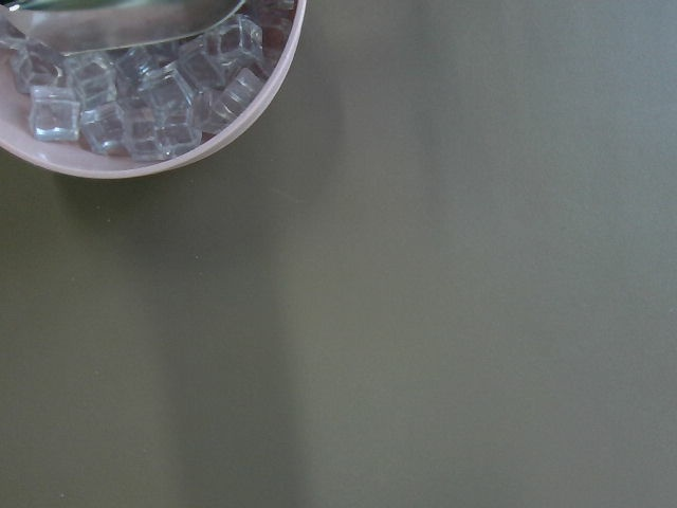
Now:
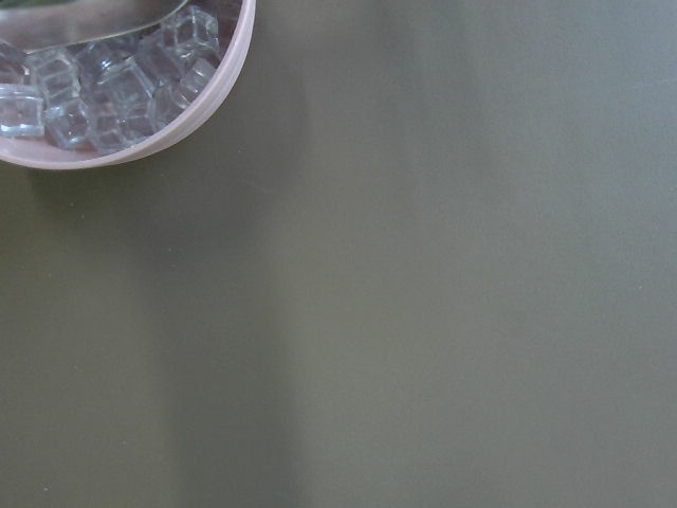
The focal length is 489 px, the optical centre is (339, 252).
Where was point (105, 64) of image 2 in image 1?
[143, 69]
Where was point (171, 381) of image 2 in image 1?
[195, 390]
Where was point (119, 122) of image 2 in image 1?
[156, 129]
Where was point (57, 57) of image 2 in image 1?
[94, 60]
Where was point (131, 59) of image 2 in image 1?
[172, 66]
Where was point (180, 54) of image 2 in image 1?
[222, 62]
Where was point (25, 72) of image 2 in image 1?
[59, 73]
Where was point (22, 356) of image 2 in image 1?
[43, 360]
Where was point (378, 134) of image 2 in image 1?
[413, 148]
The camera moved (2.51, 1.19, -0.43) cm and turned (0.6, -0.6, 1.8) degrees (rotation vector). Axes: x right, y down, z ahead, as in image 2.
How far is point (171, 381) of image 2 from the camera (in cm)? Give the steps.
Match in image 1: (195, 390)
Lens distortion: small
Without the rotation = (195, 390) rotated by (-0.6, 0.6, -1.8) degrees = (205, 400)
Parallax in x = 205 − 171 = 34 px
Pixels from centre = 205 − 339 = -134 px
Depth = (focal length × move right − pixels from centre × move ahead) / parallax = (489 × 2.51 − (-134) × (-0.43)) / 34 = (1227.39 − 57.62) / 34 = 1169.77 / 34 = 34.4 cm
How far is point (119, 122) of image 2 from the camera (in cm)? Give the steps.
Match in image 1: (156, 129)
Lens distortion: small
Without the rotation = (156, 129) rotated by (-0.6, 0.6, -1.8) degrees = (159, 141)
Parallax in x = 159 − 119 = 40 px
Pixels from centre = 159 − 339 = -180 px
Depth = (focal length × move right − pixels from centre × move ahead) / parallax = (489 × 2.51 − (-180) × (-0.43)) / 40 = (1227.39 − 77.4) / 40 = 1149.99 / 40 = 28.7 cm
